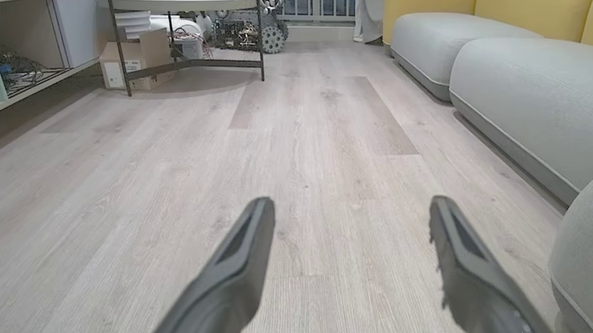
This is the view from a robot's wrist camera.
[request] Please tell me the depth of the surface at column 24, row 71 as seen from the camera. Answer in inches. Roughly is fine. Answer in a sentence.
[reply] The distance between the lens and the surface at column 24, row 71 is 70 inches.
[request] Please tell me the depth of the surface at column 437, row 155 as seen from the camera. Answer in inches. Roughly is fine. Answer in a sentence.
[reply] The distance between the lens and the surface at column 437, row 155 is 54 inches.
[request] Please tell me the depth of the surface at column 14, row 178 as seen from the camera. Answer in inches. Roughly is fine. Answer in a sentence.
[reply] The distance between the lens and the surface at column 14, row 178 is 54 inches.
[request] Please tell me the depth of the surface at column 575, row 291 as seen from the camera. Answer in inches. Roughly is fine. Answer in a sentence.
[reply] The distance between the lens and the surface at column 575, row 291 is 22 inches.
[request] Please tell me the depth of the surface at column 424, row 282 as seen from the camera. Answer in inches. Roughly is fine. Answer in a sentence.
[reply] The distance between the lens and the surface at column 424, row 282 is 32 inches.
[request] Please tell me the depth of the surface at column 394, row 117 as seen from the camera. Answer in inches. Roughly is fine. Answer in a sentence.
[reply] The distance between the lens and the surface at column 394, row 117 is 69 inches.
